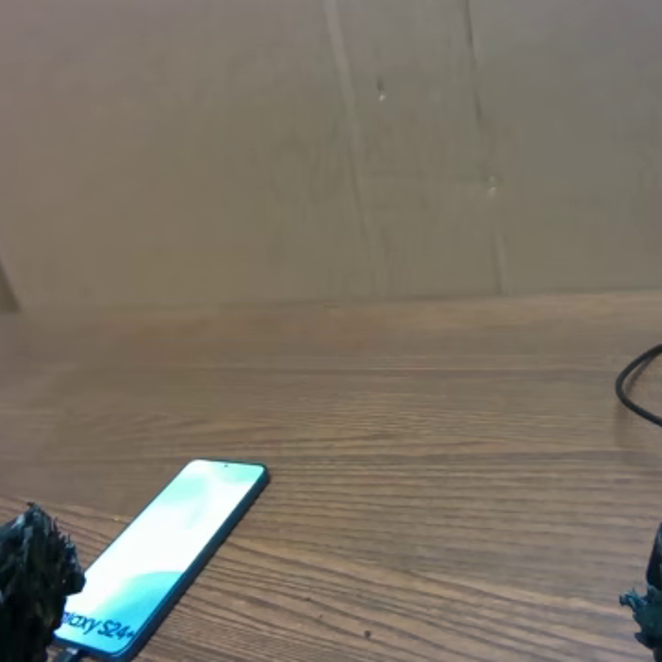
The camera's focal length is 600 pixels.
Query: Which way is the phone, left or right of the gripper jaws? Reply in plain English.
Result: Left!
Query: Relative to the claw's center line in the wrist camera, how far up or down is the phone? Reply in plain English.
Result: Go 21.6cm down.
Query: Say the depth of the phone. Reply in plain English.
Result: About 36.0cm.
